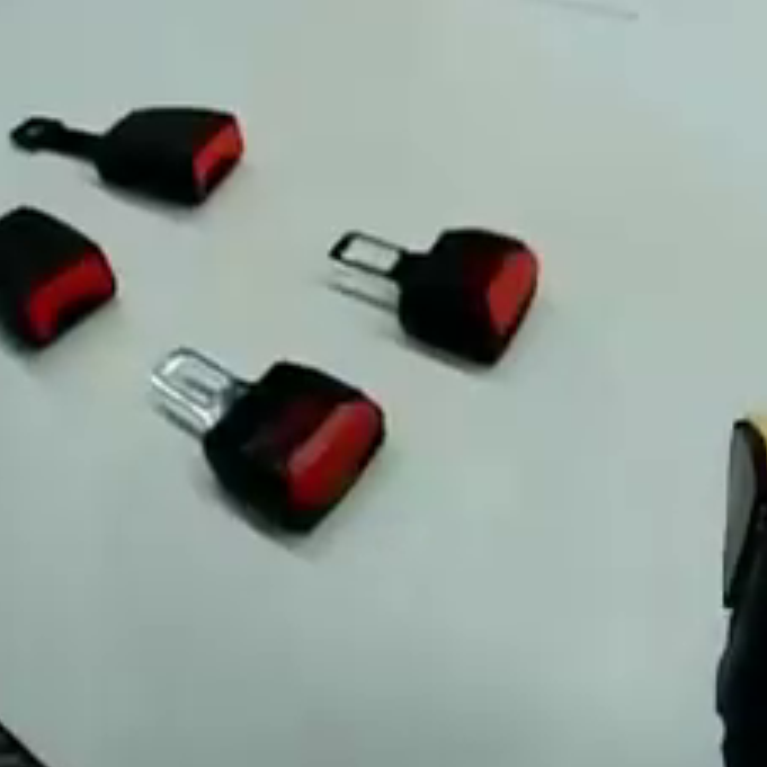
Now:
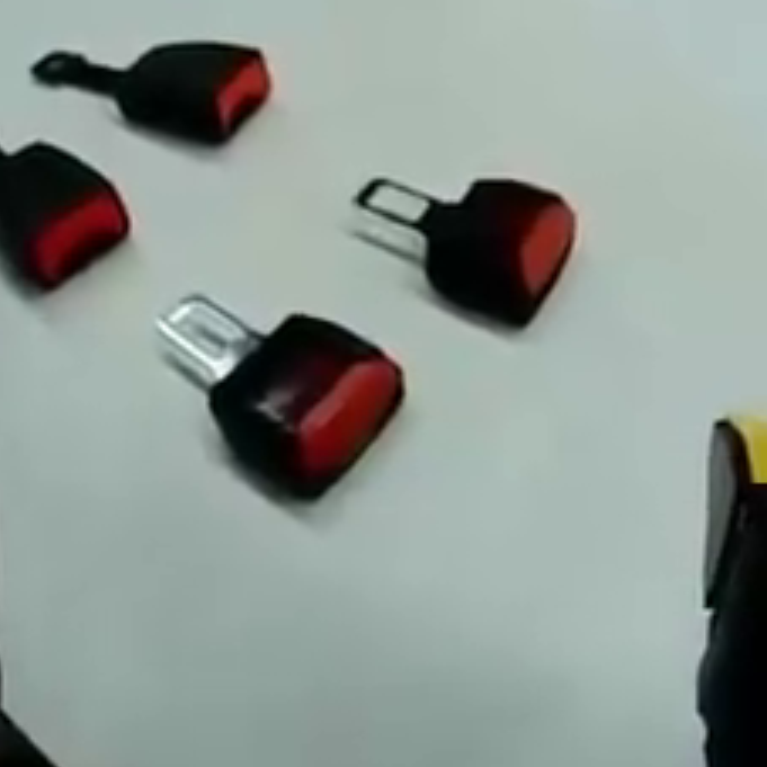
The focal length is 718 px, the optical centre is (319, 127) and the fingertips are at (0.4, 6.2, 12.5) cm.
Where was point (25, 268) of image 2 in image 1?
[16, 328]
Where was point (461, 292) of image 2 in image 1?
[433, 335]
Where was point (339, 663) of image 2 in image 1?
[337, 685]
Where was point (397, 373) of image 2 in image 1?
[377, 413]
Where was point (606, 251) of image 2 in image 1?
[570, 291]
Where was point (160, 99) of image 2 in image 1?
[138, 162]
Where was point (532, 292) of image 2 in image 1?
[499, 333]
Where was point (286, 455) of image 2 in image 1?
[276, 493]
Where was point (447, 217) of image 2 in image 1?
[417, 266]
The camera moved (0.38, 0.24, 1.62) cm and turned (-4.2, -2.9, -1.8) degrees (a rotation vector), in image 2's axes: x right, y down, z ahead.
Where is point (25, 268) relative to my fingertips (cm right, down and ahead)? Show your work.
Same point in image 1: (16, 328)
Lens distortion: too large to triangulate
Estimated depth ~ 28.2 cm
Right of the camera ~ -12.5 cm
Down from the camera ~ 6.0 cm
Offset = (right, down, depth) - fingertips = (-12.5, 6.0, 28.2) - (0.4, 6.2, 12.5) = (-12.9, -0.2, 15.7) cm
Would the fingertips close on that exact spot? no
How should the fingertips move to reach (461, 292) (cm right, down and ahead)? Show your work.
Same point in image 1: (433, 335)
Lens distortion: small
Without the rotation = (433, 335) rotated by (4.2, 2.9, 1.8) degrees = (462, 285)
Disparity in y = 285 - 292 = -7 px, too small to triangulate
Estimated depth ~ 27.2 cm
Right of the camera ~ 5.5 cm
Down from the camera ~ 6.5 cm
Offset = (right, down, depth) - fingertips = (5.5, 6.5, 27.2) - (0.4, 6.2, 12.5) = (5.1, 0.3, 14.7) cm
Would the fingertips close on that exact spot? no
